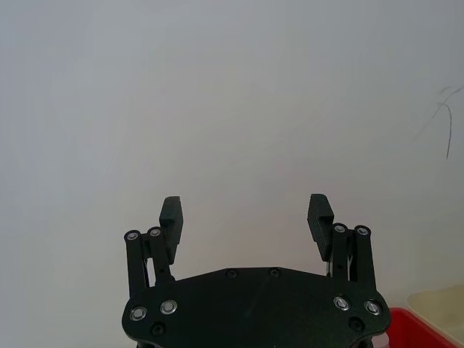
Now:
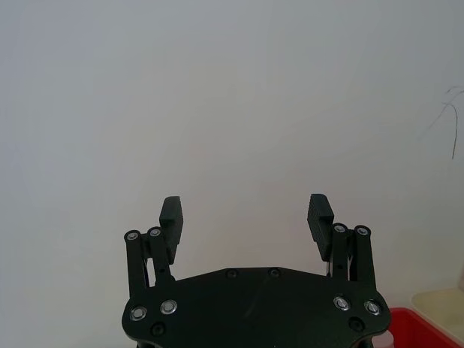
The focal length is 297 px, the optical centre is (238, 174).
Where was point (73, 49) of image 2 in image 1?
[66, 49]
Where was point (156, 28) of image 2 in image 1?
[150, 28]
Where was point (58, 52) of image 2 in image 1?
[50, 53]
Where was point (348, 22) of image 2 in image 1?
[342, 22]
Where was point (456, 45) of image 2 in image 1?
[449, 46]
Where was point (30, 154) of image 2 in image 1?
[22, 155]
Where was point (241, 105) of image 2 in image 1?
[236, 106]
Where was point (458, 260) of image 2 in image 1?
[453, 260]
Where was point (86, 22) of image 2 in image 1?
[79, 22]
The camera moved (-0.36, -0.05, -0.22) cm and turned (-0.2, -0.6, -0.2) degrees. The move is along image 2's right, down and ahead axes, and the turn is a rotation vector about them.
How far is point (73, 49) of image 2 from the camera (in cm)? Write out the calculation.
In image 1: (66, 49)
Lens distortion: small
With the camera's turn undone = (66, 49) rotated by (0.2, 0.6, 0.2) degrees = (70, 48)
Parallax in x = 70 − 73 = -3 px, too small to triangulate
Depth ≈ 43.5 cm
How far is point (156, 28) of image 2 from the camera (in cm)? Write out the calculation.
In image 1: (150, 28)
Lens distortion: small
With the camera's turn undone = (150, 28) rotated by (0.2, 0.6, 0.2) degrees = (154, 27)
Parallax in x = 154 − 156 = -2 px, too small to triangulate
Depth ≈ 44.5 cm
